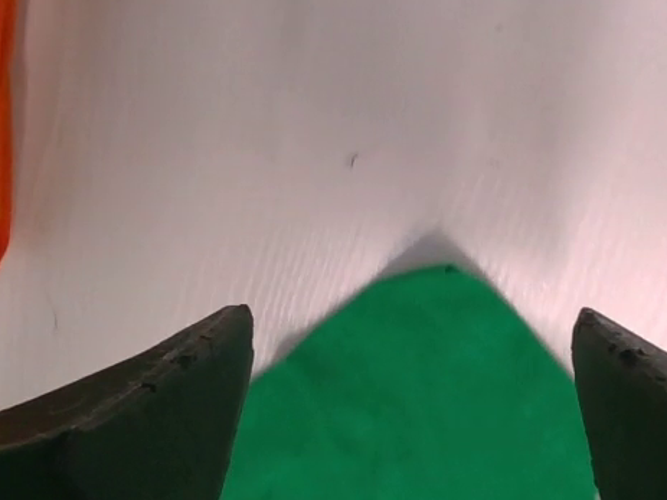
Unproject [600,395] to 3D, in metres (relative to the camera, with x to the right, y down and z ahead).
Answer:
(0.054, 0.030, 0.122)

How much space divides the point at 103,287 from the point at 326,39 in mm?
108

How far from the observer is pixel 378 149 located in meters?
0.185

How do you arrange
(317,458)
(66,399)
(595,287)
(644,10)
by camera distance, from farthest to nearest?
(317,458) → (595,287) → (644,10) → (66,399)

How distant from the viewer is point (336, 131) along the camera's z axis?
185mm

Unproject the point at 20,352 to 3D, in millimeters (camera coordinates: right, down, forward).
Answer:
(-106, 34, 224)

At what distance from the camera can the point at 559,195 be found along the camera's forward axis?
0.599 feet

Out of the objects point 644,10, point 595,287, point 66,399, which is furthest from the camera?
point 595,287

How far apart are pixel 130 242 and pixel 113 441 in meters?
0.125

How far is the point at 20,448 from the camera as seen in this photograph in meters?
0.070

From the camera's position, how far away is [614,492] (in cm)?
11.4

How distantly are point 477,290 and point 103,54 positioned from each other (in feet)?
0.436

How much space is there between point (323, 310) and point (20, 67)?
4.52 inches

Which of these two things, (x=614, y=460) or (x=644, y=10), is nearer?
(x=614, y=460)

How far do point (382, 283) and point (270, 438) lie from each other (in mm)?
71

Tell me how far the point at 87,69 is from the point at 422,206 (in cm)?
10.6

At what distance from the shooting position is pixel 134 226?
20.3cm

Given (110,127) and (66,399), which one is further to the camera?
(110,127)

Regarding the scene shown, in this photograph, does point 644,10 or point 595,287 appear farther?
point 595,287

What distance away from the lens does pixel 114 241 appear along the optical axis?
206 mm

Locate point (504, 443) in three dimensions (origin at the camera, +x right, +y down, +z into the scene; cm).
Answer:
(5.9, 6.8, 21.4)

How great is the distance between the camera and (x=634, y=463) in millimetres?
101

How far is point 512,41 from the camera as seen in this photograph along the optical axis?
0.170 metres
